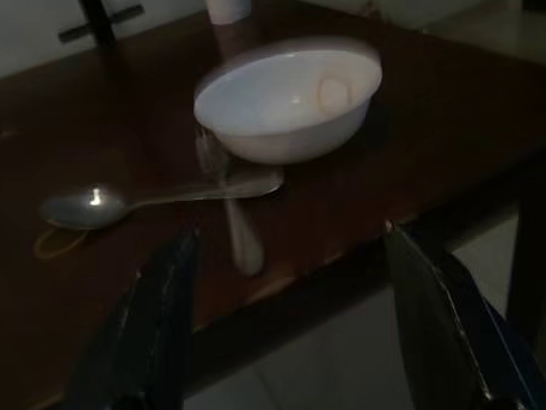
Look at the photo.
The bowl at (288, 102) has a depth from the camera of 0.405 m.
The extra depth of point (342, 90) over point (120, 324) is 0.310 m.
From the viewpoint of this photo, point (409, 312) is 0.097 m away.
